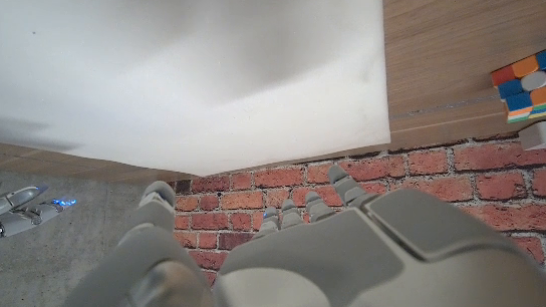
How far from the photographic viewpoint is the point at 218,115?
1.116 feet

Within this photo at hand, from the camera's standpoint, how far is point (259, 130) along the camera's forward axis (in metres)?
0.41

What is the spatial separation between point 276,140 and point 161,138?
0.23m

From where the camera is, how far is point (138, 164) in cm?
58.3

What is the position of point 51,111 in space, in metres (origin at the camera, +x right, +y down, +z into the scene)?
(-0.307, -0.053, 0.288)

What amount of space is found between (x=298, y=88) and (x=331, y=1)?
0.12m

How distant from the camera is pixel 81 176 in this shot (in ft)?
2.39

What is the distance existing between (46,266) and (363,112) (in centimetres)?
104.0

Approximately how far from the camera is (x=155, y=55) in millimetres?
208

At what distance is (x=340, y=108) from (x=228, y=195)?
61.2cm

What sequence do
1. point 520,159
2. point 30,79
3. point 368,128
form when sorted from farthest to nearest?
point 520,159 → point 368,128 → point 30,79

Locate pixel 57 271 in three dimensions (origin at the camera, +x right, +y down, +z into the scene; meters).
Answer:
(-0.754, 0.379, 0.697)

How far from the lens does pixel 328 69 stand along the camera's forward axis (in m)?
0.25

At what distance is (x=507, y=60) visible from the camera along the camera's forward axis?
0.29m

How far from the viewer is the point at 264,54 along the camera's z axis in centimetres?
22.1

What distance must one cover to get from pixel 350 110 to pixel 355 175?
1.251ft

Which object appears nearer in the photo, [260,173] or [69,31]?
[69,31]

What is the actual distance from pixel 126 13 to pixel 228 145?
0.33 m

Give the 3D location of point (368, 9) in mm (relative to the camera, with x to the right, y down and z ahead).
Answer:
(73, -101, 186)

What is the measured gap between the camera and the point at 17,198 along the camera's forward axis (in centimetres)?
30.8

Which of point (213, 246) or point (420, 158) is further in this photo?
point (213, 246)

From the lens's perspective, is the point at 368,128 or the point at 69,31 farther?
the point at 368,128

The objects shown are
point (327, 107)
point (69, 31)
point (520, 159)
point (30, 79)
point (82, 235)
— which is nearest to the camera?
point (69, 31)
